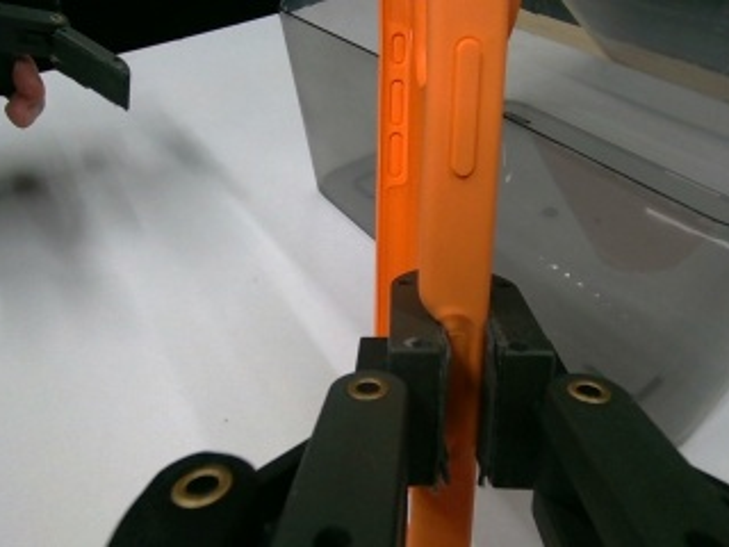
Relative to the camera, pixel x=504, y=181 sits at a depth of 14.7 centimeters.
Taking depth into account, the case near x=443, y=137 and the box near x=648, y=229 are 6.8 centimeters apart.
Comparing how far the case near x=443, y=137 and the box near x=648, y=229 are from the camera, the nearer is the case.
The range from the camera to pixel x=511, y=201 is 14.9 centimeters.
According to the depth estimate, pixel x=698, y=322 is 11.7 centimeters from the camera.
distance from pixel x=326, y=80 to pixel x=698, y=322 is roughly 16.5 centimeters
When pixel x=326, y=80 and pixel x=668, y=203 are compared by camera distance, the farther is pixel x=326, y=80.
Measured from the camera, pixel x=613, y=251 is 12.6 centimeters away.
